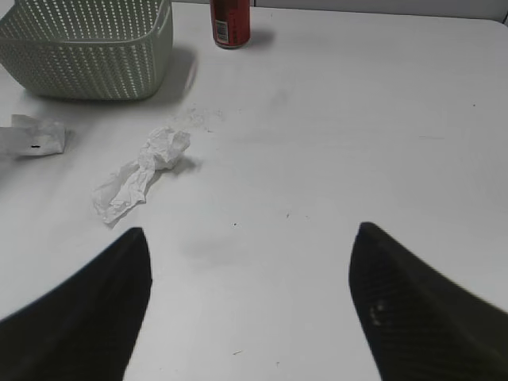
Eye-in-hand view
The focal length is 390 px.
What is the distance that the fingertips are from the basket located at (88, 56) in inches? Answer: 14.9 inches
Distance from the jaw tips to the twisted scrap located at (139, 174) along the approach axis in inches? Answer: 11.0 inches
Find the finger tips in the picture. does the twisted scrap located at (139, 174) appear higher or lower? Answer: higher
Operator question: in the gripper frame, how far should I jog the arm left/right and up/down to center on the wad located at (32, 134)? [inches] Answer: left by 9.4 inches, then down by 2.6 inches
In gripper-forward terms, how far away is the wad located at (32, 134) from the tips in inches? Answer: 12.9 inches
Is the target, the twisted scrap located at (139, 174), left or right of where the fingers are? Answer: left
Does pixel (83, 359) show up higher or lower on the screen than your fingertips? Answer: lower
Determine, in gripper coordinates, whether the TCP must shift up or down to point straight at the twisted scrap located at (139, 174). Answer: down
